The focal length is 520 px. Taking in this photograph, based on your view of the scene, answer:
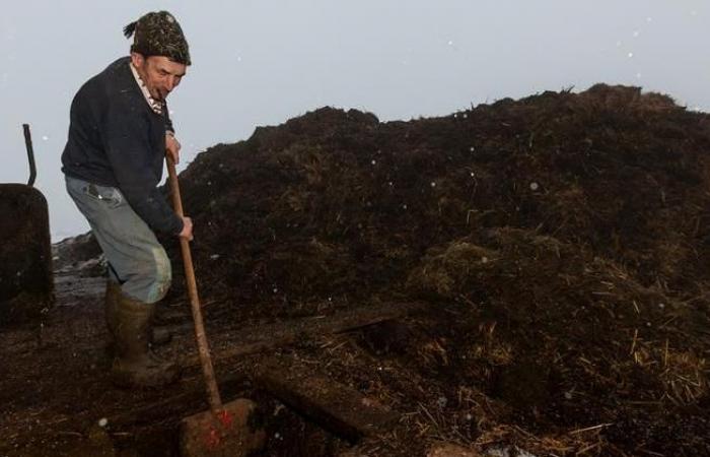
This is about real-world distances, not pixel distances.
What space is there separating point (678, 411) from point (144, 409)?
3177mm

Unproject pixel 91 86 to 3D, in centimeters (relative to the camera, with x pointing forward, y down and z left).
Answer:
(291, -79, 146)

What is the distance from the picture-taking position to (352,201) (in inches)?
251

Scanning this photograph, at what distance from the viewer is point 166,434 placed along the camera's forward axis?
297 centimetres

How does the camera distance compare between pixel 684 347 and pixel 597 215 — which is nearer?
pixel 684 347

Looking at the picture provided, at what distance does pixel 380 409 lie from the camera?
2854mm

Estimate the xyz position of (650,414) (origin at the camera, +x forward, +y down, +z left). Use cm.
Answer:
(314, 112, -178)

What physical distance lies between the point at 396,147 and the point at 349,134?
0.86m

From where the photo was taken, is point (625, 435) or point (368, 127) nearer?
point (625, 435)

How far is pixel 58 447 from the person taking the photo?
2.70 metres

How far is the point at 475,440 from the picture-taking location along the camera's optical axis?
8.88 feet

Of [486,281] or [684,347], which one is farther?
[486,281]

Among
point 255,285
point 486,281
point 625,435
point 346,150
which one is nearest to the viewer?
point 625,435

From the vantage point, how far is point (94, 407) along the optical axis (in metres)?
3.04

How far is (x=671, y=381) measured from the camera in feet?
11.1

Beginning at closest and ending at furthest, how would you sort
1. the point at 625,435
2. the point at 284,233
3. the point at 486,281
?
the point at 625,435 < the point at 486,281 < the point at 284,233

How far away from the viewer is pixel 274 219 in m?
6.33

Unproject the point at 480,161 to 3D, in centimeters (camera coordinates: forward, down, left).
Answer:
(679, -86, -163)

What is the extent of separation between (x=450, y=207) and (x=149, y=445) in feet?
13.4

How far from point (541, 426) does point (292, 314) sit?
86.9 inches

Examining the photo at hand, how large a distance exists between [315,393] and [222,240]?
138 inches

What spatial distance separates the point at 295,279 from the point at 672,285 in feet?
11.4

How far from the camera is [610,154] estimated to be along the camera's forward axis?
6.52 m
